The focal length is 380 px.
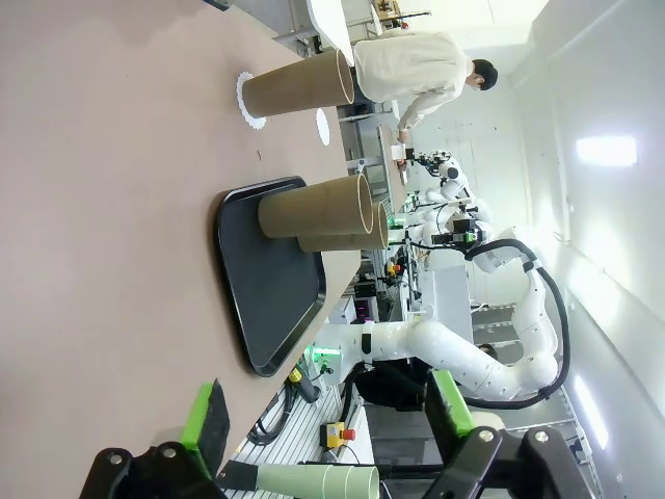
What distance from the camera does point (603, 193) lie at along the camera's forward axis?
285.7 centimetres

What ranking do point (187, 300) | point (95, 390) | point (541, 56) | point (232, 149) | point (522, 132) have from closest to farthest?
1. point (95, 390)
2. point (187, 300)
3. point (232, 149)
4. point (541, 56)
5. point (522, 132)

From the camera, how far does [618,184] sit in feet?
8.428

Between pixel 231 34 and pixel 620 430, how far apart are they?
13.025 feet

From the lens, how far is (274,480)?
685 mm

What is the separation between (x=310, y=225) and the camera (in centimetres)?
52.8

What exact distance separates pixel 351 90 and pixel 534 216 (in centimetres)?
517.7

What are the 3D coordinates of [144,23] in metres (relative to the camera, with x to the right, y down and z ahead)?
(-0.205, -0.254, 0.324)

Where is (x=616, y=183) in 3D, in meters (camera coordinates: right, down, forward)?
(2.522, -0.620, 2.594)

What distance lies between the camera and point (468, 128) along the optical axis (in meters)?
5.040

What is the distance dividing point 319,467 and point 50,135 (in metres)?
0.728

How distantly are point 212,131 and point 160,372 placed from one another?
11.81 inches

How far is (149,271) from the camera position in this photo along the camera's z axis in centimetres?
33.3

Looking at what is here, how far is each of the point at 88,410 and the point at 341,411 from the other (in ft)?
3.794

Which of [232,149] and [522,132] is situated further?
[522,132]

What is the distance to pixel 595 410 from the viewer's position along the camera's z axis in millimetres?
2967

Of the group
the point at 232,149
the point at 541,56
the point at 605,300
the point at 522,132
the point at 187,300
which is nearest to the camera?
the point at 187,300

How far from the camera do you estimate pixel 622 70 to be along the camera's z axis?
2.106m

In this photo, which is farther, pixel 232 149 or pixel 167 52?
pixel 232 149

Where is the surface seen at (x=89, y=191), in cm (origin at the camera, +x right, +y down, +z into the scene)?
(-20.2, -5.2, 26.8)

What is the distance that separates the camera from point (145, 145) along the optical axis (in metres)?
0.336

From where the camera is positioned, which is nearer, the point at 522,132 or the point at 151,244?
the point at 151,244

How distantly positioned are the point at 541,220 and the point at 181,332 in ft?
17.203
